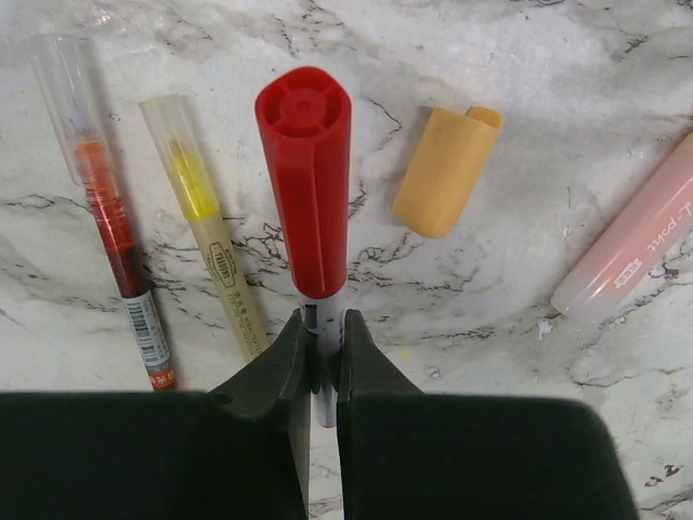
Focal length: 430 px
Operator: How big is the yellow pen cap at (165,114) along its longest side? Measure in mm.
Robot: 39 mm.
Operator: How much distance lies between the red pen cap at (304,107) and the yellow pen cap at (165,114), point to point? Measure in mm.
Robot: 97 mm.
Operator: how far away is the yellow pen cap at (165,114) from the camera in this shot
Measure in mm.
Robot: 131 mm.
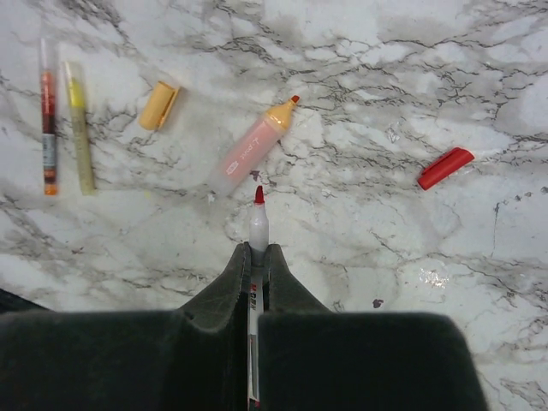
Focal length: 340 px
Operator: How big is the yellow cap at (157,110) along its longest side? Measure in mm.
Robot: 40 mm.
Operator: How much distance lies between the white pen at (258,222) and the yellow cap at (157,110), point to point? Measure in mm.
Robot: 187 mm.
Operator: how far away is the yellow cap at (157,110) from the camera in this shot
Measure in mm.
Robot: 276 mm.
